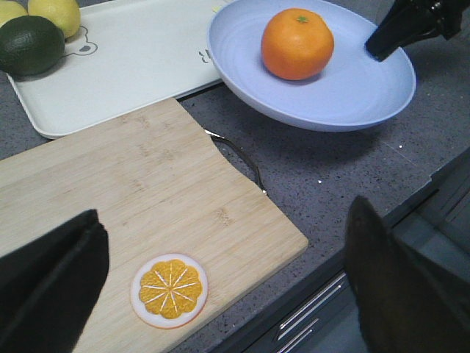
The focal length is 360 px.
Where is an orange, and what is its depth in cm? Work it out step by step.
Position in the image: (297, 42)
Opposite edges: (261, 44), (333, 44)
Apparent span = 333 - 261 = 72 px
True span ≈ 7.6 cm
Depth = focal length × true span / apparent span = 360 × 7.6 / 72 = 38.0 cm
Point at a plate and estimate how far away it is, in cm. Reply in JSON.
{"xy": [358, 92], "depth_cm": 40.1}
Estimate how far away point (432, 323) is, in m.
0.070
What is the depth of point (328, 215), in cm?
35.1
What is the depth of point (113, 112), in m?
0.427
